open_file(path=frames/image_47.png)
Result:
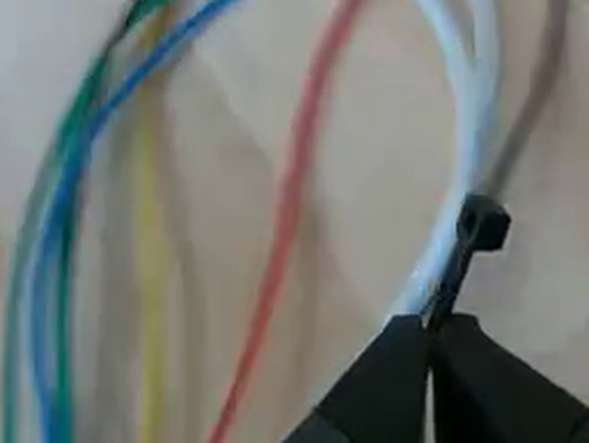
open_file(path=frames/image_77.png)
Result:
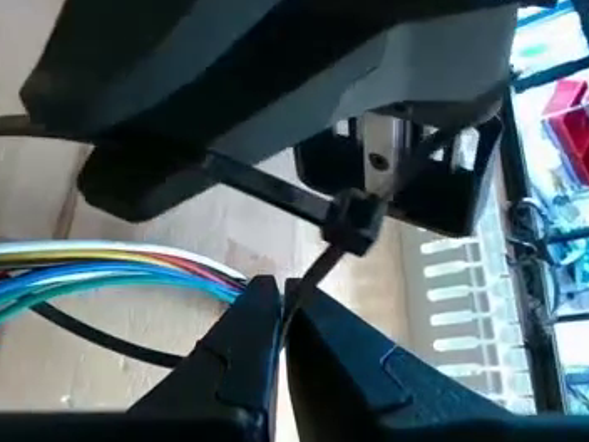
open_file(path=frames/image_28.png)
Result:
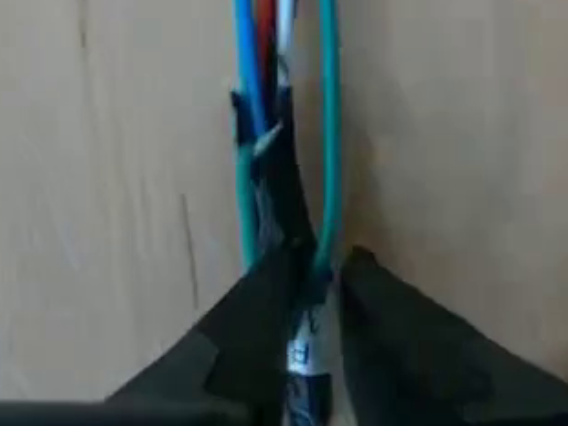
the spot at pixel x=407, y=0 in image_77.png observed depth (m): 0.09
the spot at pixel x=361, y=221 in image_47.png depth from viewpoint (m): 0.17
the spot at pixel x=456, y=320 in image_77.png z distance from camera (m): 0.31
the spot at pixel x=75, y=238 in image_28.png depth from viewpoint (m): 0.12
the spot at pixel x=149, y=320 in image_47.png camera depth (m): 0.18
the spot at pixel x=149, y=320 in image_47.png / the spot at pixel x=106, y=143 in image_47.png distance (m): 0.06
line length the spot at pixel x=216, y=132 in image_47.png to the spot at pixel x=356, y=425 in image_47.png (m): 0.13
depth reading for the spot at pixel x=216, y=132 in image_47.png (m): 0.20
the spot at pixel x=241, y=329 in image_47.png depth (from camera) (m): 0.17
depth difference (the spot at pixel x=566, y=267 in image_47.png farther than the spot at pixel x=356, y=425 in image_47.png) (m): 0.08
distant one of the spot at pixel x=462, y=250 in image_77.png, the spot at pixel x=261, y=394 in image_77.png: spot at pixel x=462, y=250 in image_77.png
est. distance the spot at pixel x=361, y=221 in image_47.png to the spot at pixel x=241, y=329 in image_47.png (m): 0.04
